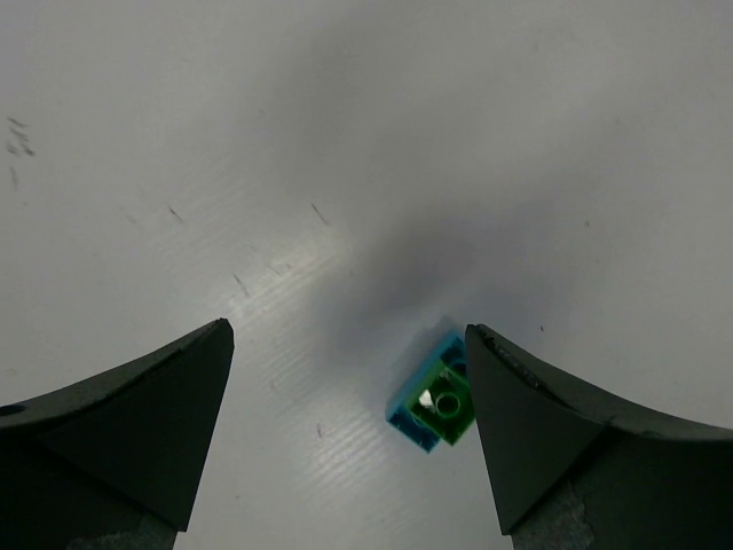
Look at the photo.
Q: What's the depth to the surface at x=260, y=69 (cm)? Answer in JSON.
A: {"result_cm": 25.9}
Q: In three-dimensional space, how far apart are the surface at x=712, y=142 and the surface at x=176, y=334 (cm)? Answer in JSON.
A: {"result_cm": 33.8}
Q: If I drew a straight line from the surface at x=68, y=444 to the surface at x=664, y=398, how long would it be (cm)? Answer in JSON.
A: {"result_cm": 31.1}
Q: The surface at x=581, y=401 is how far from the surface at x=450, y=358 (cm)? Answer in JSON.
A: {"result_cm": 16.1}
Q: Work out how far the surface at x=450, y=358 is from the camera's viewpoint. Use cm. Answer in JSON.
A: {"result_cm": 24.4}
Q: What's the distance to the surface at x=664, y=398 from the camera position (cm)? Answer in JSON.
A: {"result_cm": 27.2}
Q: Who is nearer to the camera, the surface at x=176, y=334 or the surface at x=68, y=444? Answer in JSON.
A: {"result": "surface at x=68, y=444"}
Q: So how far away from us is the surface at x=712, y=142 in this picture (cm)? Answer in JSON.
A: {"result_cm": 26.0}
